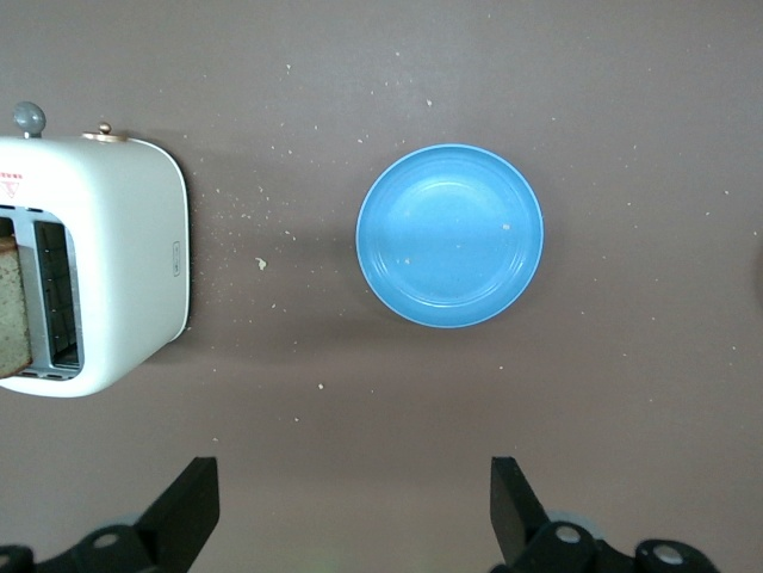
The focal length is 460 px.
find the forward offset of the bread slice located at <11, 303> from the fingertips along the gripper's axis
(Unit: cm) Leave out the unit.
21.5
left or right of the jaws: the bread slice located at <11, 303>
left
